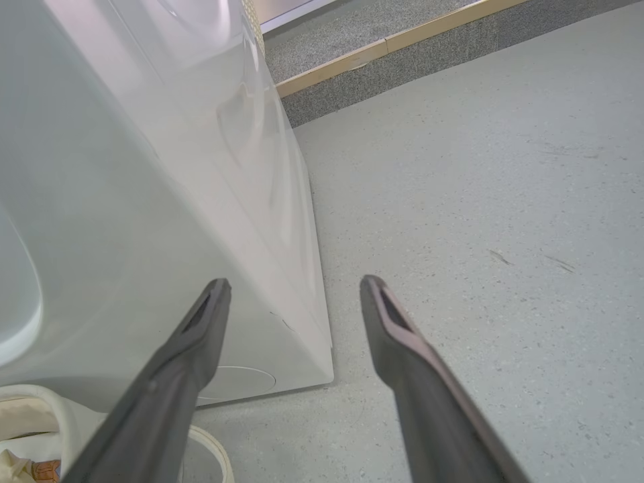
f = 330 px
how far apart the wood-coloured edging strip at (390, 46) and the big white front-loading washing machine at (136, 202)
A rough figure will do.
roughly 30 in
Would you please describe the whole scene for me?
A large, shiny white appliance, which looks like a washing machine, fills the left side, with a pale container holding some fabric at the bottom left corner. The rest is mostly a light grey speckled floor with a few dark scuffs, and a raised grey step with a wood-coloured edge runs along the top. Two dark gripper fingers reach in from the bottom.
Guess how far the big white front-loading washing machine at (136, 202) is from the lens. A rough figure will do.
roughly 6 in
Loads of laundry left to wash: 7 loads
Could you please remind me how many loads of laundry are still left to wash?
There are 7 loads of laundry left to wash.
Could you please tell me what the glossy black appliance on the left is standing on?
The appliance is white; it's on a speckled floor.
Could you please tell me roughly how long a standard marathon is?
About 42.2 kilometres
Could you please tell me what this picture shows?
It shows a gripper's two dark fingers in front of a glossy white appliance that stands on a pale, speckled floor.
